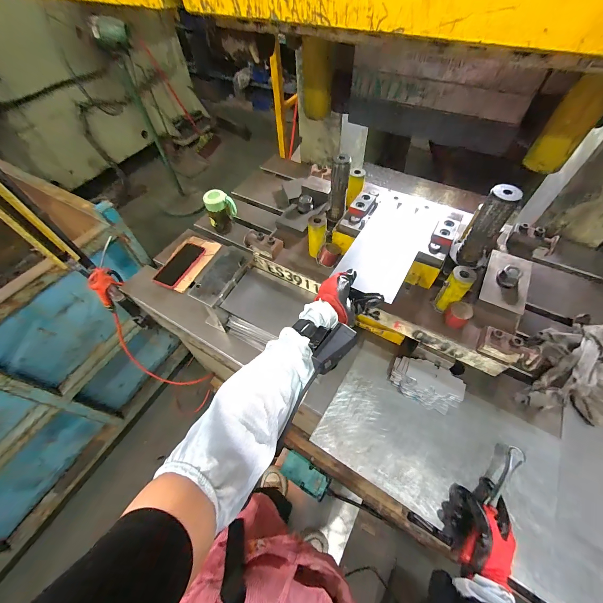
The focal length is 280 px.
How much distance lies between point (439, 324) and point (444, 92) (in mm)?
383

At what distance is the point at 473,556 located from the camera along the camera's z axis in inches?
16.10

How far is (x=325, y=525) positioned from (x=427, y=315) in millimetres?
1072

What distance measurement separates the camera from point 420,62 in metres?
0.339

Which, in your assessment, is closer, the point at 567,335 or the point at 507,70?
the point at 507,70

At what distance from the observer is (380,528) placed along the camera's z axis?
43.82 inches

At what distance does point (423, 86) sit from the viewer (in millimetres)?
354

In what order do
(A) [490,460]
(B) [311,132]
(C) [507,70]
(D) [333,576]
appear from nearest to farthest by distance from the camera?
(C) [507,70] → (D) [333,576] → (A) [490,460] → (B) [311,132]

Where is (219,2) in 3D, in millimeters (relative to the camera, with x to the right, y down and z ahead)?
(-58, -210, 196)

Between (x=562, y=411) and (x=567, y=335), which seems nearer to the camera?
(x=562, y=411)

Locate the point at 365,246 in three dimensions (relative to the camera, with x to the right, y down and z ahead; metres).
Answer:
(0.128, -0.110, 0.559)

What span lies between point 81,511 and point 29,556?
20.0cm

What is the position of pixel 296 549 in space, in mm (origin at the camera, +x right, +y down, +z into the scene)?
(-8, 430, 482)

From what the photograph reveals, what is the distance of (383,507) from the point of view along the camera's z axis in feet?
3.668

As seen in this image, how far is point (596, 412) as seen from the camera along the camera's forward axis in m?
0.553

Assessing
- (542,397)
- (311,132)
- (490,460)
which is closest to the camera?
(490,460)

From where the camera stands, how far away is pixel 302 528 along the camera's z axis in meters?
1.135

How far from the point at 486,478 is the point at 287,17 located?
0.701 m

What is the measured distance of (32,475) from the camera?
1177mm

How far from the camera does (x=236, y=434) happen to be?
0.981 feet

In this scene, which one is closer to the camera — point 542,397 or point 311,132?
point 542,397

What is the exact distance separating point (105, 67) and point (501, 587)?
2.832 m

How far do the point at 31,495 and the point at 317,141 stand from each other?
1894 millimetres
